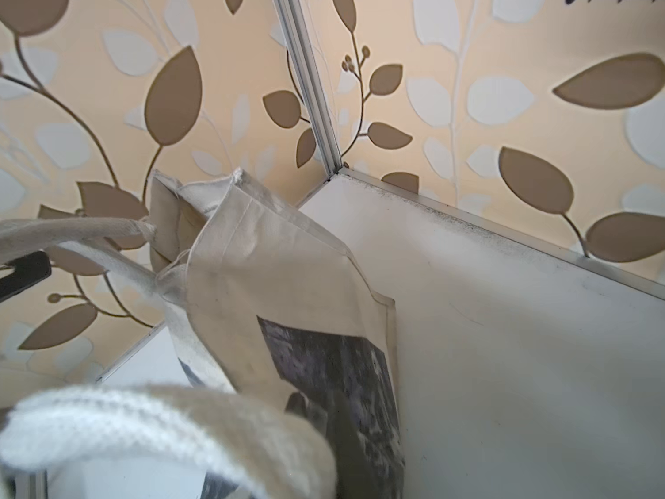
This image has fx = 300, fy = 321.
> depth check: point (618, 259) beyond point (643, 212)? Write 1 for yes and 0 for no.
1
> Using depth, how far is point (598, 425) from point (659, 26)? I need it in millimetres.
around 345 mm
> What's the depth of point (663, 260) in this frame? I need it in millimetres.
around 378 mm
> Please estimate how far point (620, 350) lies from point (663, 260). I need it in millimetres.
around 124 mm
> What is the distance between the camera and point (635, 161)? I need it in millimetres.
around 334 mm
> Let me know the depth of point (620, 350). I need it in millimetres.
around 349 mm
> Tell me the distance between the camera and point (598, 425). I need it in millimetres.
around 315 mm
> Give me the range from the camera to point (659, 26). I need it in millimetres.
around 260 mm
